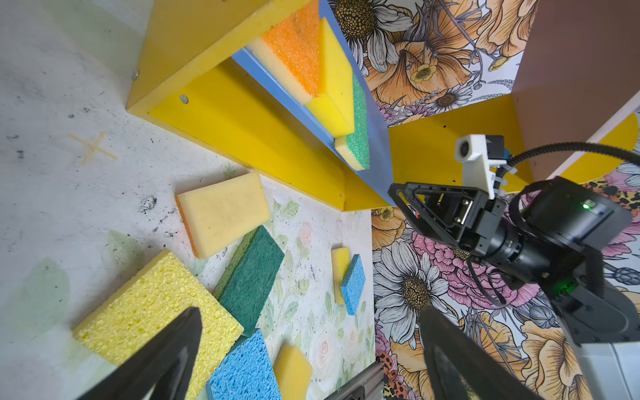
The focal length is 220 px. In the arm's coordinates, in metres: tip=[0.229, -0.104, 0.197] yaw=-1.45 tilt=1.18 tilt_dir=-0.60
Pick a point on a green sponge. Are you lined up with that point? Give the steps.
Green sponge: pixel (243, 295)
Where the gripper would land if lowered straight down: (128, 297)
Error right in the picture ≈ 0.128 m
Error up in the picture ≈ -0.010 m
Picture right, in the arm's axes = (cos(yaw), sin(yaw)) = (cos(-1.45), sin(-1.45)) = (0.121, -0.993)
Picture up, in the arm's axes = (-sin(yaw), cos(yaw)) = (0.993, 0.121)
Move = error right · picture right + error up · picture up = 0.128 · (0.121, -0.993) + (-0.010) · (0.993, 0.121) = (0.006, -0.128) m
Goal = tip + move = (0.229, -0.104) + (0.006, -0.128) = (0.235, -0.232) m
Length of the move = √(0.006² + (-0.128)²) = 0.128 m
Lined up (within 0.02 m)? 0.128 ≥ 0.02, so no
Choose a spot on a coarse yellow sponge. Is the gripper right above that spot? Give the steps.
Coarse yellow sponge: pixel (330, 107)
Where the gripper would land if lowered straight down: (128, 297)
Error right in the picture ≈ 0.072 m
Error up in the picture ≈ 0.154 m
Picture right, in the arm's axes = (cos(yaw), sin(yaw)) = (cos(-1.45), sin(-1.45)) = (0.121, -0.993)
Picture up, in the arm's axes = (-sin(yaw), cos(yaw)) = (0.993, 0.121)
Move = error right · picture right + error up · picture up = 0.072 · (0.121, -0.993) + 0.154 · (0.993, 0.121) = (0.162, -0.053) m
Goal = tip + move = (0.229, -0.104) + (0.162, -0.053) = (0.391, -0.157) m
Length of the move = √(0.162² + (-0.053)²) = 0.170 m
Lined up (within 0.02 m)? 0.170 ≥ 0.02, so no
